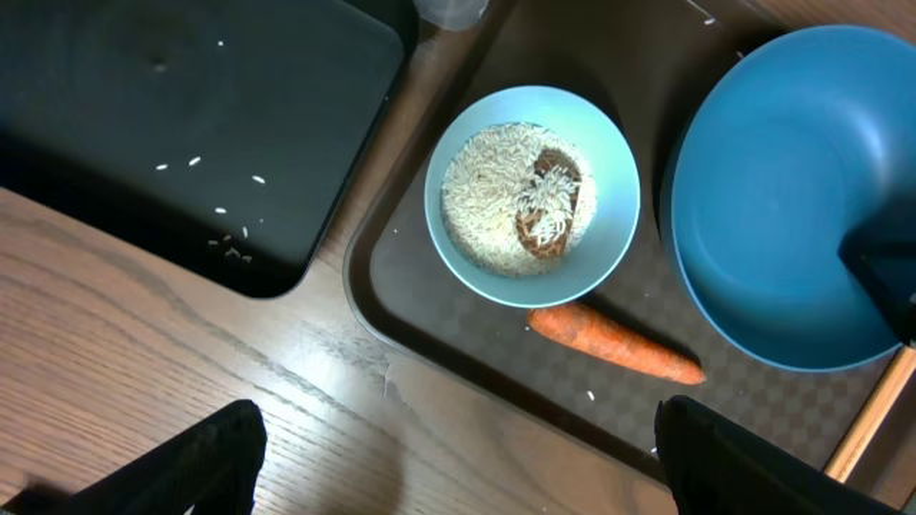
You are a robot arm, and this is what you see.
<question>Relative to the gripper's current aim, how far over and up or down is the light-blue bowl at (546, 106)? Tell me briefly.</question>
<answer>About 49 millimeters right and 33 millimeters up.</answer>
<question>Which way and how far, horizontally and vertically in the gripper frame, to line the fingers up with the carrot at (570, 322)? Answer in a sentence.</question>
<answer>Shift 66 millimeters right and 86 millimeters down.</answer>
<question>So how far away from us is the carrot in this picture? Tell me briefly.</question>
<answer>280 millimeters, roughly.</answer>
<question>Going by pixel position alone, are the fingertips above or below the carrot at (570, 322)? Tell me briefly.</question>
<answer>The fingertips appear below the carrot at (570, 322) in the photo.</answer>
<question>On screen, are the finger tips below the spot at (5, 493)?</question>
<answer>No.</answer>
